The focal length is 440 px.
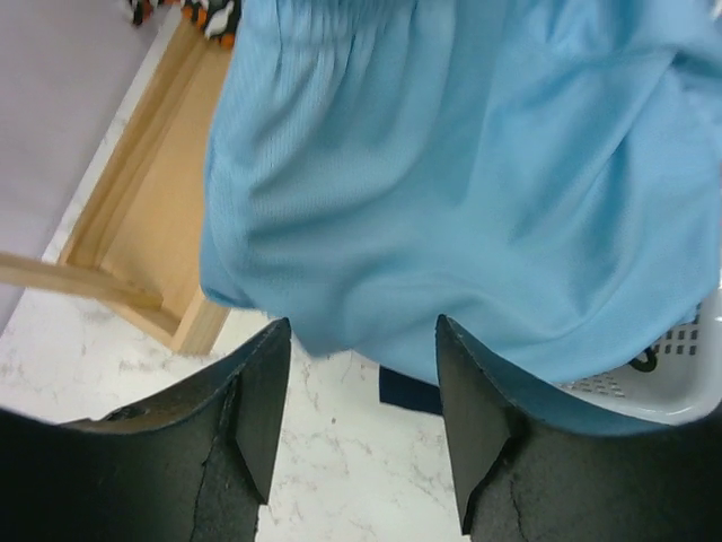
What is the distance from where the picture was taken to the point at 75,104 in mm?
610

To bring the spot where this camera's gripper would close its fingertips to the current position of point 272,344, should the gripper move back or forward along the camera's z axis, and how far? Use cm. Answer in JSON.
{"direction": "back", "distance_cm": 2.6}

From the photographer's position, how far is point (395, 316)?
0.23 metres

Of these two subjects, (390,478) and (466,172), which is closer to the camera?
(466,172)

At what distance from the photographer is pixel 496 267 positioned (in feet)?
0.87

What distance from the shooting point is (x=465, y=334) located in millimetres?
127

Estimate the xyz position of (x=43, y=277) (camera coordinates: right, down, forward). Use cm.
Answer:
(-30.4, 0.4, 41.0)

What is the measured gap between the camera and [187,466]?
66mm

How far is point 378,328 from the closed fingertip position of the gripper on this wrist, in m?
0.09

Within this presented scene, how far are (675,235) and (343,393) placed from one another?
32.1 centimetres

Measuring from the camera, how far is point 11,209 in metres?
0.60

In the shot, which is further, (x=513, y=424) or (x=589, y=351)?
(x=589, y=351)

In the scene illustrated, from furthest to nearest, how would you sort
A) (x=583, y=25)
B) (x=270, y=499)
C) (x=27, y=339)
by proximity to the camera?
(x=27, y=339)
(x=270, y=499)
(x=583, y=25)

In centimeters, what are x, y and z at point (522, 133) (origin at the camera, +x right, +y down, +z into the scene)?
(9.4, -8.4, 26.5)

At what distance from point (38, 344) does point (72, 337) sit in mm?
64

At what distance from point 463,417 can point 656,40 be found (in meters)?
0.23

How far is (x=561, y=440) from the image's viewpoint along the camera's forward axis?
5.3 centimetres

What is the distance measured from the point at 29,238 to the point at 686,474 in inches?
31.02

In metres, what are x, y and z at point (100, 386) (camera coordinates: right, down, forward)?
(-0.342, 0.146, 0.562)

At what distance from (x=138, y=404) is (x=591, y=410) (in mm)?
80

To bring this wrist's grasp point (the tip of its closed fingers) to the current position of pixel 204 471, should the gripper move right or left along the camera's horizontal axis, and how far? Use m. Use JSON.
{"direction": "left", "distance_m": 0.025}

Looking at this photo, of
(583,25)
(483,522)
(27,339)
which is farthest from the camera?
(27,339)

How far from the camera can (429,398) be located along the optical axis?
295 millimetres

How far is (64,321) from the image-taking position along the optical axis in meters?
0.60

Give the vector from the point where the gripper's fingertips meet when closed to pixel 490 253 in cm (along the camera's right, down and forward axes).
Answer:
(7.6, -3.0, 11.7)

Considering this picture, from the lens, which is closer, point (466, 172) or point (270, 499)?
point (466, 172)

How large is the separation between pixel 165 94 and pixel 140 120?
1.96 inches
